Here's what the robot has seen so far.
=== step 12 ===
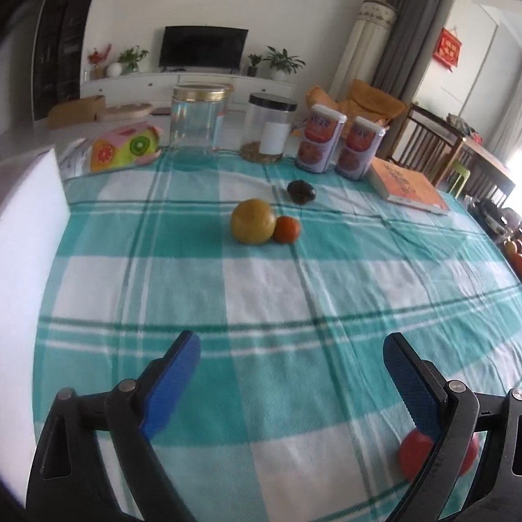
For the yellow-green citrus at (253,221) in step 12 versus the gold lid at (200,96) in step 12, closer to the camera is the yellow-green citrus.
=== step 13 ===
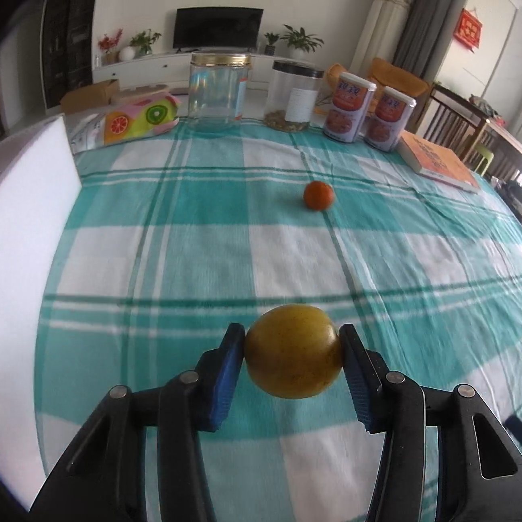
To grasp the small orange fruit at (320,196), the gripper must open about 1.3 inches.
